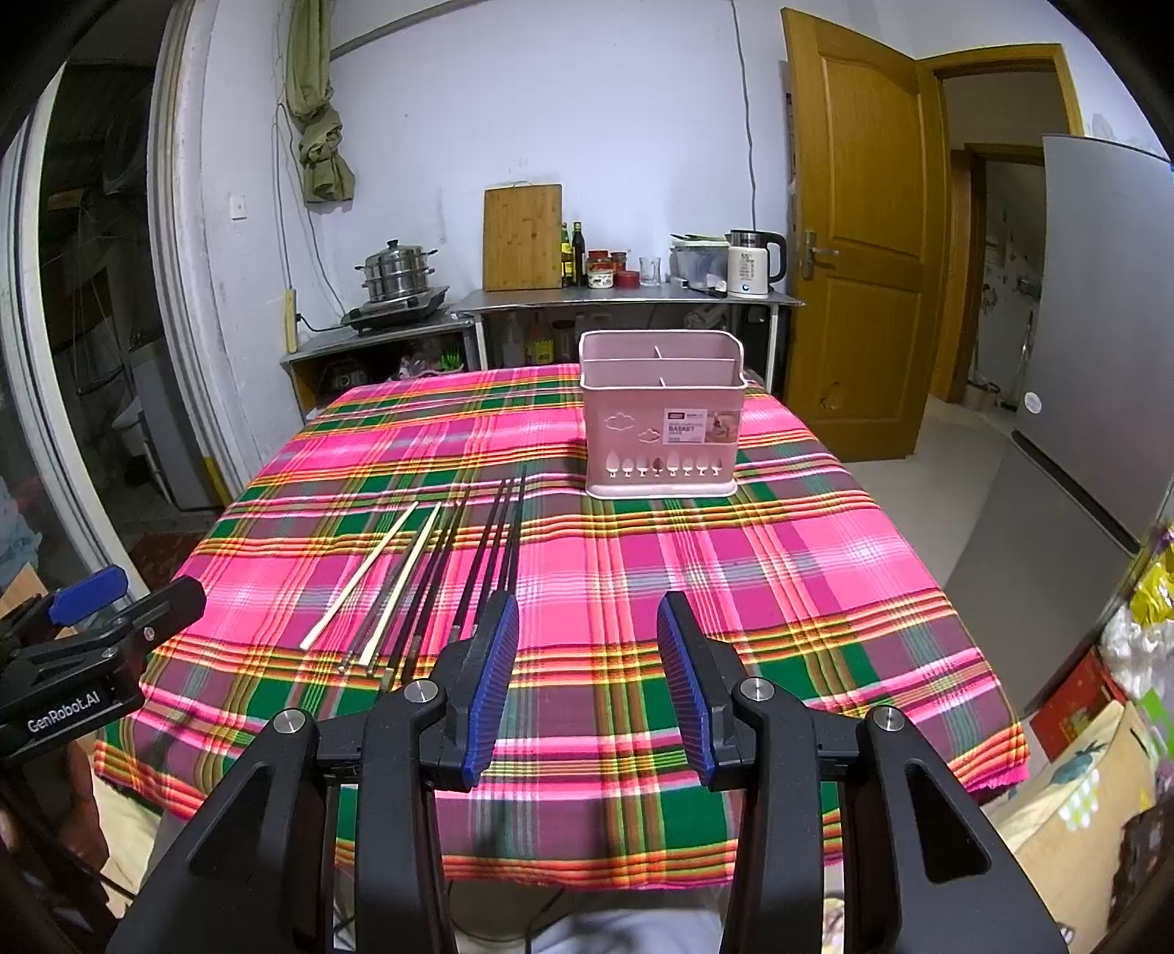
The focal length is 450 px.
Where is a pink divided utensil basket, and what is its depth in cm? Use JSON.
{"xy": [661, 414], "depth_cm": 38.8}
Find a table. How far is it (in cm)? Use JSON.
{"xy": [771, 588], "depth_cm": 32.1}
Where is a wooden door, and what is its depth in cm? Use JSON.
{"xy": [852, 220], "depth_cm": 125.3}
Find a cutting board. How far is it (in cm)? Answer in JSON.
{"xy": [523, 237], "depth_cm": 157.7}
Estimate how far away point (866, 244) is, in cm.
130.1
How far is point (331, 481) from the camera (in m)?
0.495
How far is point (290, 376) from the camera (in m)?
1.380
